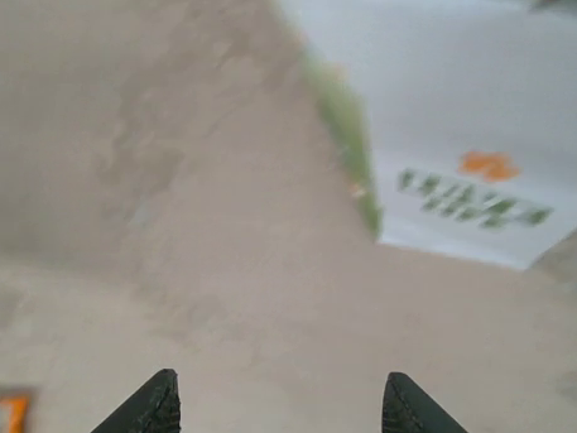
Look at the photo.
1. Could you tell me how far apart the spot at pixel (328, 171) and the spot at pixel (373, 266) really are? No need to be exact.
0.09 m
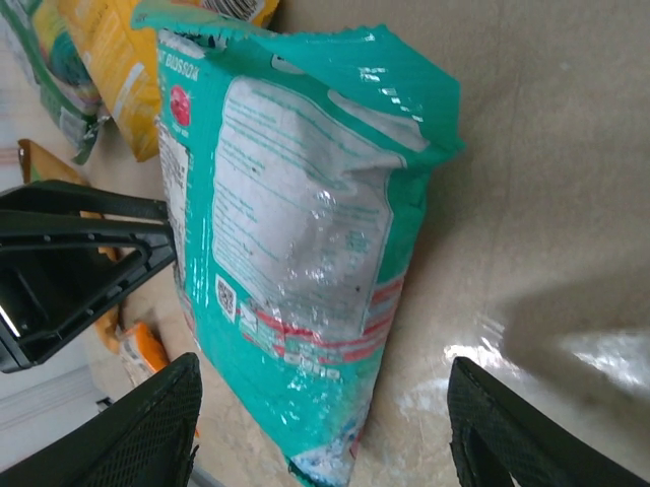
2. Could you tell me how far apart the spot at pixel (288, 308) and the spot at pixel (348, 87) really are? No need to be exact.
0.06 m
